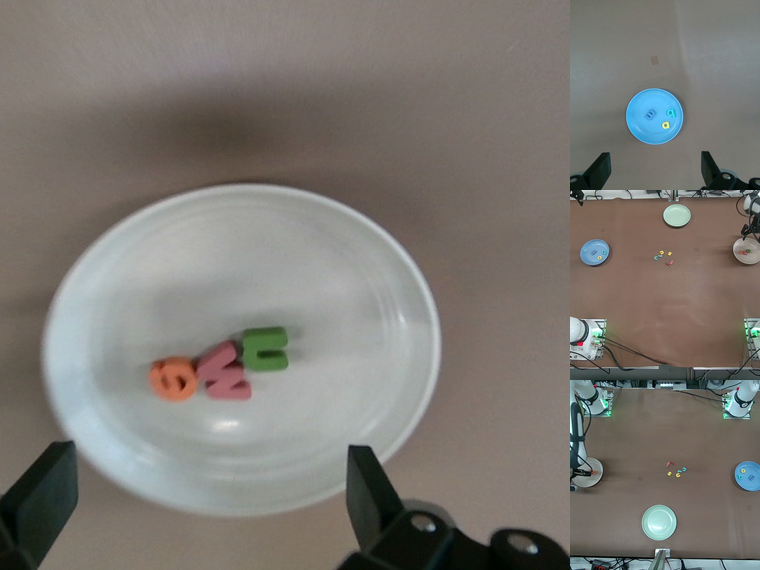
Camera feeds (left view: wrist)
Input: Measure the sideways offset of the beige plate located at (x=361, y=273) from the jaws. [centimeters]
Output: 6.9 right
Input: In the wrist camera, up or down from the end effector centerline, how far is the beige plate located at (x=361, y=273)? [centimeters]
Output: 5.8 up
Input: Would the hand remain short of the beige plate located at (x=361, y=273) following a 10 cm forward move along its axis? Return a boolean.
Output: false
